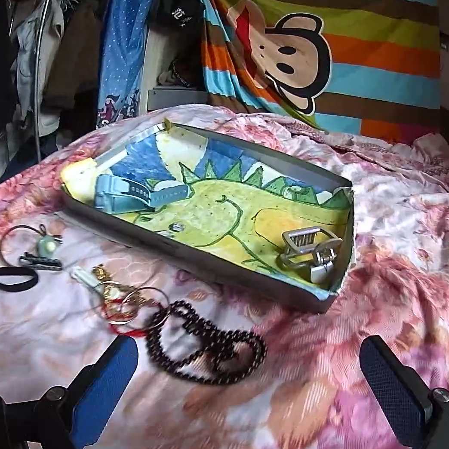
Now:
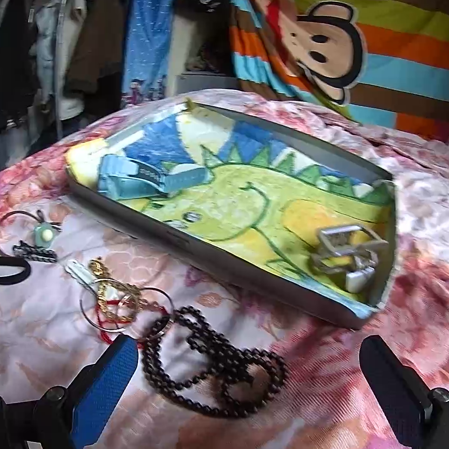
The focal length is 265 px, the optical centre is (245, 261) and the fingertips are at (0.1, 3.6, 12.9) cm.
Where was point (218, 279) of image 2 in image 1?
[203, 278]
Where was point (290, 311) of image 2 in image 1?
[265, 301]
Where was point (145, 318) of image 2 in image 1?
[144, 312]
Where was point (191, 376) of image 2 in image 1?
[189, 355]
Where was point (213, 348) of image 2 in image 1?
[204, 332]
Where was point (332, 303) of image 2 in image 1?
[298, 290]
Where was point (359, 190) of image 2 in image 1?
[321, 197]
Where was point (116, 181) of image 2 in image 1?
[110, 198]
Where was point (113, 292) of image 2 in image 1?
[116, 292]
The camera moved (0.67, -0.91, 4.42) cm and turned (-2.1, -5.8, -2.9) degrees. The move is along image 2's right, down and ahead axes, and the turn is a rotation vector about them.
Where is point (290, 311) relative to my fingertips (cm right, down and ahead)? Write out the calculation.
Same point in image 1: (265, 301)
Lens distortion: small
With the camera's turn undone = (265, 301) rotated by (2.1, 5.8, 2.9) degrees = (290, 293)
Shift in y = 293 − 311 = -18 px
Pixels from centre = 293 − 261 = 32 px
Depth = (focal length × move down − pixels from centre × move ahead) / shift = (265 × (-0.91) − 32 × 4.42) / (-18) = (-241.15 − 141.44) / (-18) = -382.59 / (-18) = 21.3 cm
Right of the camera = (x − centre x) × depth / focal length = (290 − 245) × 21.3 / 265 = 3.6 cm
Down from the camera = (y − centre y) × depth / focal length = (311 − 261) × 21.3 / 265 = 4.0 cm
Offset = (right, down, depth) − fingertips = (3.6, 4.0, 21.3) − (0.1, 3.6, 12.9) = (3.5, 0.4, 8.4) cm
Would the fingertips close on that exact spot? no
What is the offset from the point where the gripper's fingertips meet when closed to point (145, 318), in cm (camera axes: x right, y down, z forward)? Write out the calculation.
Same point in image 1: (144, 312)
Lens distortion: small
With the camera's turn undone = (144, 312) rotated by (2.1, 5.8, 2.9) degrees = (172, 296)
Shift in x = 172 − 145 = 27 px
Pixels from centre = 172 − 245 = -73 px
Depth = (focal length × move right − pixels from centre × move ahead) / shift = (265 × 0.67 − (-73) × 4.42) / 27 = (177.55 − (-322.66)) / 27 = 500.21 / 27 = 18.5 cm
Right of the camera ≈ -7.6 cm
Down from the camera ≈ 4.2 cm
Offset = (right, down, depth) − fingertips = (-7.6, 4.2, 18.5) − (0.1, 3.6, 12.9) = (-7.7, 0.6, 5.6) cm
Would the fingertips close on that exact spot? no
